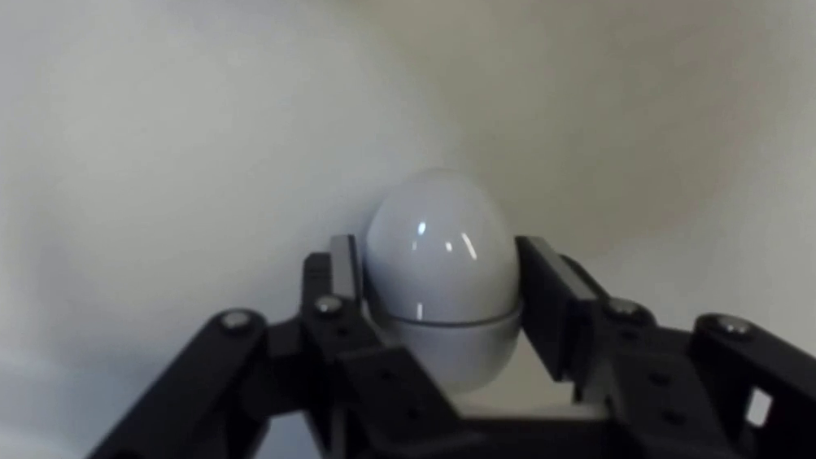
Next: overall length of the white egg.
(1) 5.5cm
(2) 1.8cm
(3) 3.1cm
(1)
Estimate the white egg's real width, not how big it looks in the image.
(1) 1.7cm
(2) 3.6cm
(2)
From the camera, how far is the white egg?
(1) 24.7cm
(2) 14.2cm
(2)
